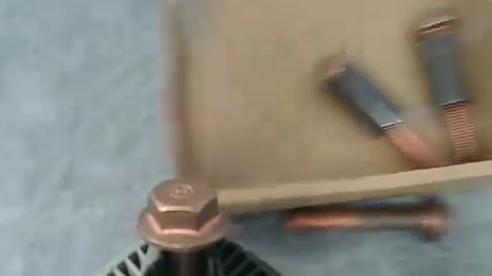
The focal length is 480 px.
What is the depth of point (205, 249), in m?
0.12
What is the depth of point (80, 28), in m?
0.26
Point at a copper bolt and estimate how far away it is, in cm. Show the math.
Position in the image: (429, 220)
Opposite edges: (286, 221), (448, 221)
Size in pixels = 448 − 286 = 162 px
Real size ≈ 7.8 cm
Distance = focal length × real size ÷ size in pixels = 480 × 7.8 ÷ 162 = 23.1 cm
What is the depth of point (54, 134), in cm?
24.0
